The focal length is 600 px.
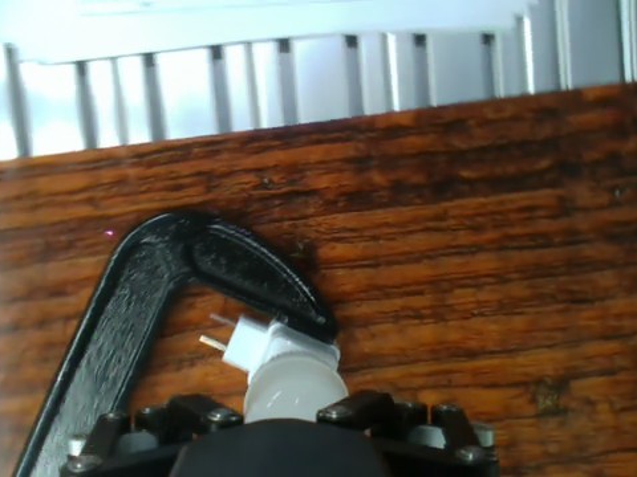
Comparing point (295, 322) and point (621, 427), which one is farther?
point (621, 427)

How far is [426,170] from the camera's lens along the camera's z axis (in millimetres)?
357

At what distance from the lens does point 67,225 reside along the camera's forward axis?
0.349 meters

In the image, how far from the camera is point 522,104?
356 mm

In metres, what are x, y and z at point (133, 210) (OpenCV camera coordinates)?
(-0.109, -0.017, 0.350)

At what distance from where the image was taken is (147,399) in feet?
1.183

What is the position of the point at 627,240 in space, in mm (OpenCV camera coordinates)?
(183, 1, 367)

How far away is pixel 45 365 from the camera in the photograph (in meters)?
0.356

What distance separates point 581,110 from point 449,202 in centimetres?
9.3

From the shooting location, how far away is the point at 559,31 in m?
0.355

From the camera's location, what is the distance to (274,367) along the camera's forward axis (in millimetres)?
279

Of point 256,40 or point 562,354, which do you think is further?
point 562,354

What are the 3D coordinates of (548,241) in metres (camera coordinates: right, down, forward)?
(0.137, 0.002, 0.365)

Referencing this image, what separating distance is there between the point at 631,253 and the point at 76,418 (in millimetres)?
342

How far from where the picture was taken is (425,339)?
0.366 meters

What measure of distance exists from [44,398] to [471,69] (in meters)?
0.321

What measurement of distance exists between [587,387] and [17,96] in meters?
0.380

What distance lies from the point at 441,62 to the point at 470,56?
17 mm

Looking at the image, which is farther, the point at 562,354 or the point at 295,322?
the point at 562,354

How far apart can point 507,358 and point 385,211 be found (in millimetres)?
116

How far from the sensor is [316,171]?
1.160 ft
